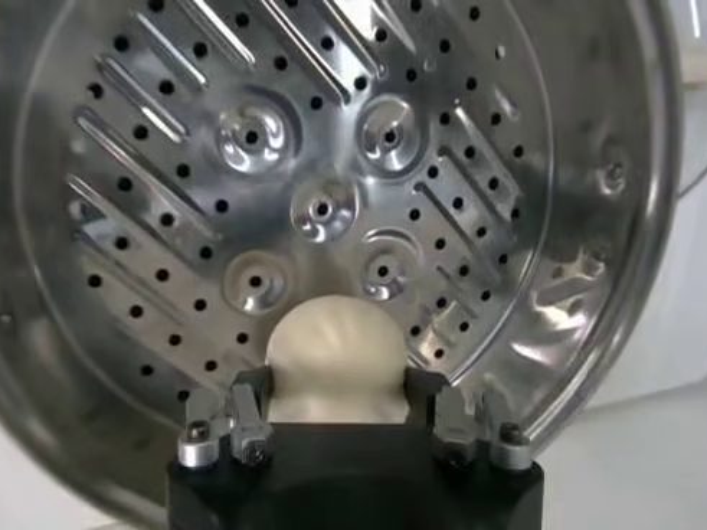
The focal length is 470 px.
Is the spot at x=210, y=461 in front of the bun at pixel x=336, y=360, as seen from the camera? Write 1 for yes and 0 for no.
1
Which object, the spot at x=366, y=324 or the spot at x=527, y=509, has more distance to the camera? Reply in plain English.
Seen from the camera, of the spot at x=366, y=324 and the spot at x=527, y=509 the further one is the spot at x=366, y=324.
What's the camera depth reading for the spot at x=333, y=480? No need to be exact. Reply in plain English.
The image puts the spot at x=333, y=480 at a depth of 133 mm.
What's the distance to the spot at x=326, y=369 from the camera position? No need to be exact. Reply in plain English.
The camera is separated from the spot at x=326, y=369 by 225 mm.
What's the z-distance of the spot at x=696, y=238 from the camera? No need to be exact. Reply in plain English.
The camera sees the spot at x=696, y=238 at a depth of 546 mm.
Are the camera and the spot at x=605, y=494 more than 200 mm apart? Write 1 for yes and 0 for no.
1
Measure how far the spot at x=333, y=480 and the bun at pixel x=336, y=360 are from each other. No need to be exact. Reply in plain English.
As the crow flies, the spot at x=333, y=480 to the bun at pixel x=336, y=360 is 94 mm.
